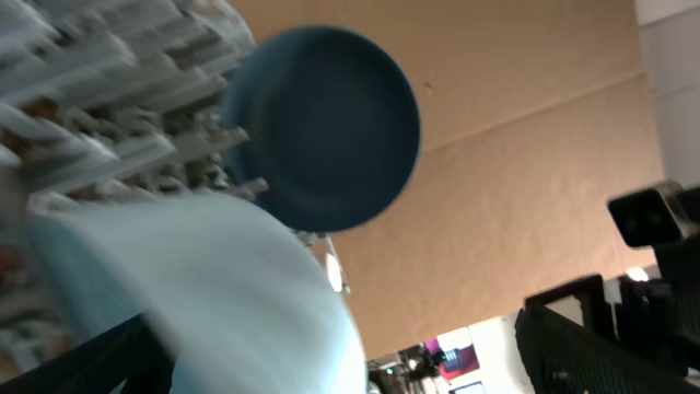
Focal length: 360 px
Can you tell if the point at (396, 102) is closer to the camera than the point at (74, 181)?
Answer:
nope
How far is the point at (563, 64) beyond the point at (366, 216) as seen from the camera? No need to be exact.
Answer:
By about 31 centimetres.
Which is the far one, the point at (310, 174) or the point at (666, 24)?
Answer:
That would be the point at (666, 24).
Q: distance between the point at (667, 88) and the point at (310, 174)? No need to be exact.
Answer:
337 centimetres or so.
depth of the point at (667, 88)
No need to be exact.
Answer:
Estimated at 263 centimetres.
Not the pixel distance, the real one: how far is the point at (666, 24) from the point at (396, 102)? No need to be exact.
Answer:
Close to 331 centimetres.
